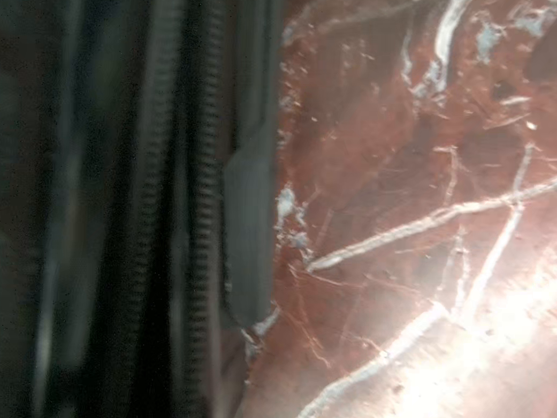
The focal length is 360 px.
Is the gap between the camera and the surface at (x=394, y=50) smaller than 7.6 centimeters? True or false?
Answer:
false
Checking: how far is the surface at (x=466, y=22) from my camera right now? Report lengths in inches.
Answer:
The depth is 7.0 inches.
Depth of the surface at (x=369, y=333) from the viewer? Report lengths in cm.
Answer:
It's about 16.9 centimeters away.
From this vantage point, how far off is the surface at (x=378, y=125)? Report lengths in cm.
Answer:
Looks like 17.9 centimeters.
